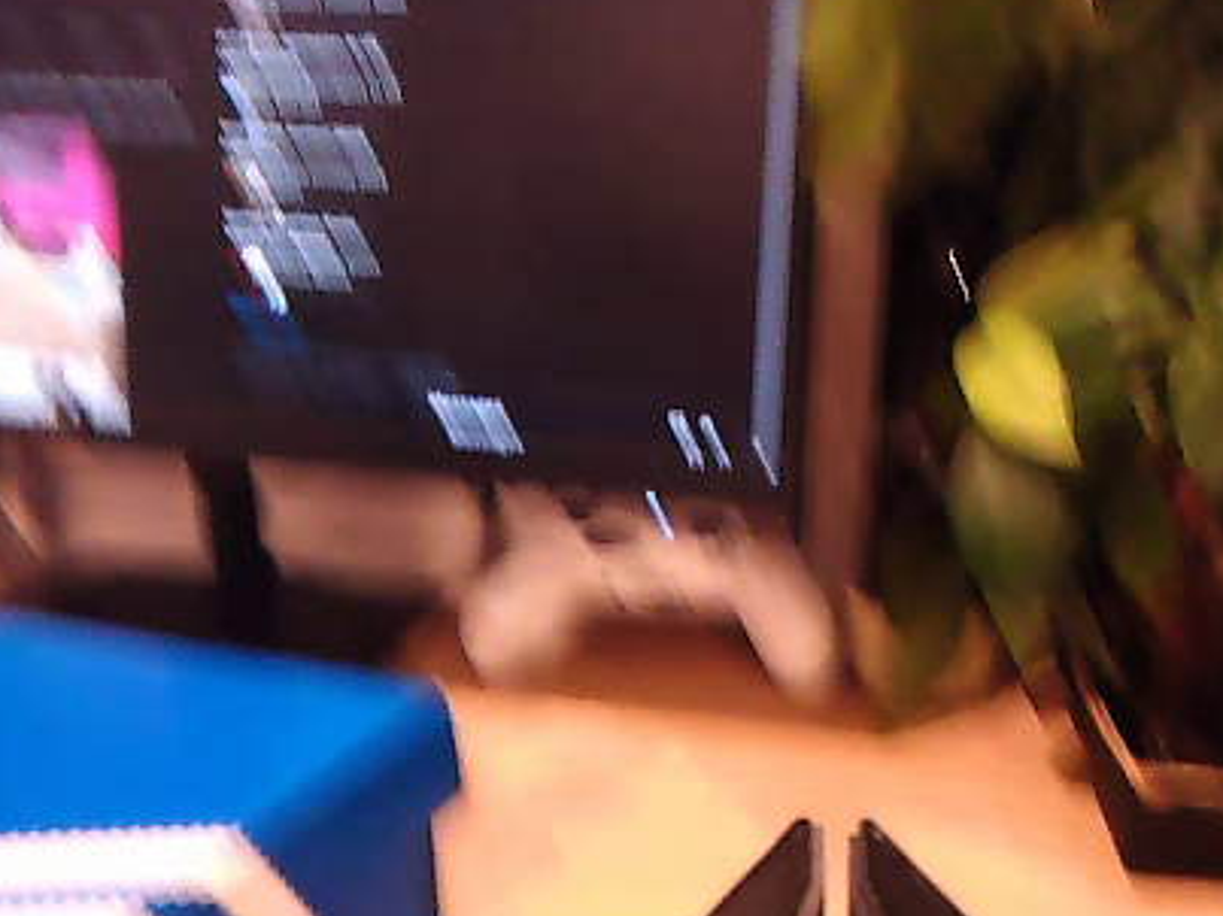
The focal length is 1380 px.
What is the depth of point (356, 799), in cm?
30.0
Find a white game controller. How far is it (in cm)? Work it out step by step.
Position in the image: (596, 562)
Endpoints: (473, 581), (824, 602)
Size in pixels = √((824 − 473)² + (602 − 581)²) = 352 px
Actual size ≈ 15.5 cm
Depth = focal length × actual size ÷ size in pixels = 1380 × 15.5 ÷ 352 = 60.8 cm
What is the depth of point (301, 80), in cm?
46.2
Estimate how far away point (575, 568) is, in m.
0.603
